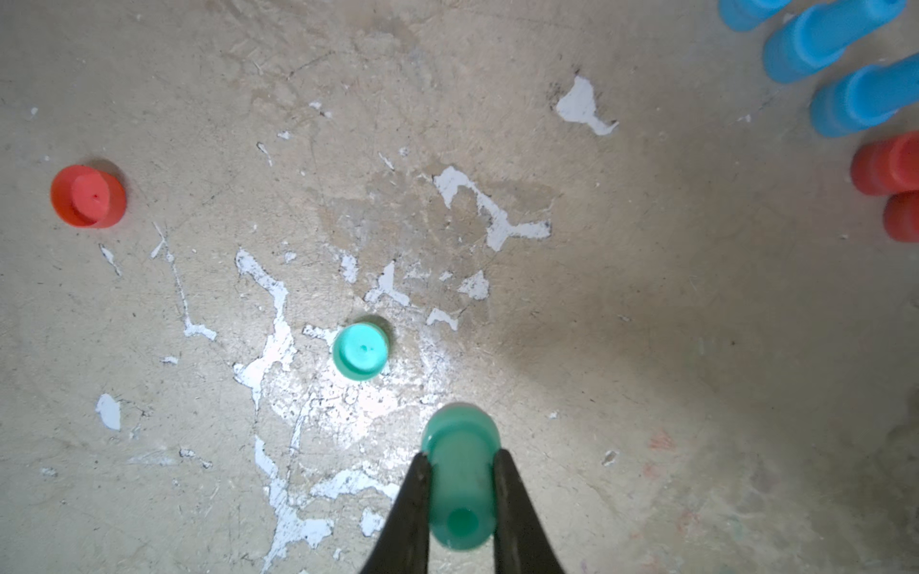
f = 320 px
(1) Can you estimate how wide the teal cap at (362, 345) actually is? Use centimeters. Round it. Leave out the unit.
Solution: 3
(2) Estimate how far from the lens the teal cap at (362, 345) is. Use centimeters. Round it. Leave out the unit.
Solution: 16
